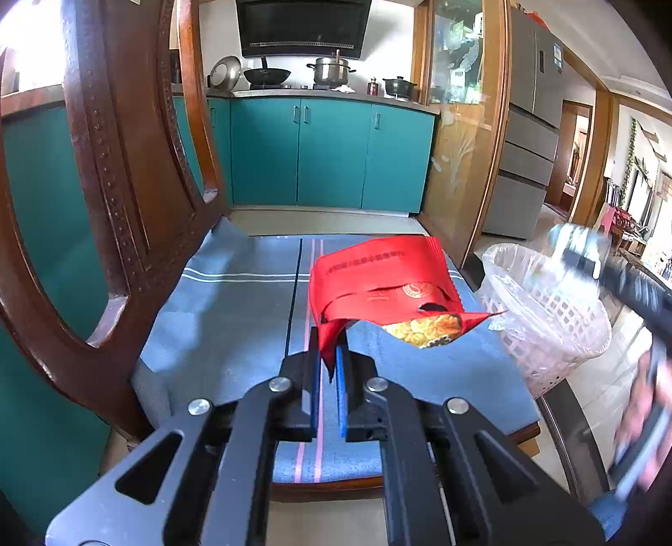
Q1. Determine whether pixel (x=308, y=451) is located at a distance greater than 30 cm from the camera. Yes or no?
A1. no

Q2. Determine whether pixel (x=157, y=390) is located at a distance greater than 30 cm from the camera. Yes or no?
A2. no

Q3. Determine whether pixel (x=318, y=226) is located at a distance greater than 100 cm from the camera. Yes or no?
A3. yes

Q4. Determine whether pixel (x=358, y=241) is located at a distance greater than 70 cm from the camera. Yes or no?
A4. no

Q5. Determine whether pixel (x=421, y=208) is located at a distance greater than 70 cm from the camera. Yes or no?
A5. yes

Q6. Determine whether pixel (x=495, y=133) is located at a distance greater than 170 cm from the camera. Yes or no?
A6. no

